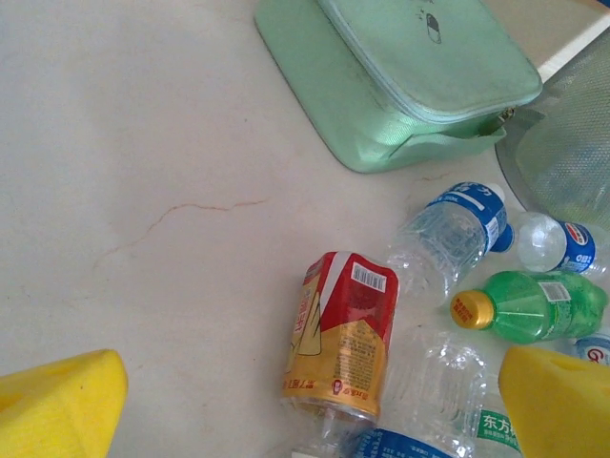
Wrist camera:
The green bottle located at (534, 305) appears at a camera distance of 11.5 inches.
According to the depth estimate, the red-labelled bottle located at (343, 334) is 8.2 inches from the camera.
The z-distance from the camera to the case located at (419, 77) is 12.0 inches.
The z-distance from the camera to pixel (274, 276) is 10.6 inches.
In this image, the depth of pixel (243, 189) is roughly 11.4 inches.
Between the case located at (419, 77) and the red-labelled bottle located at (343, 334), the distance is 8.6 inches.
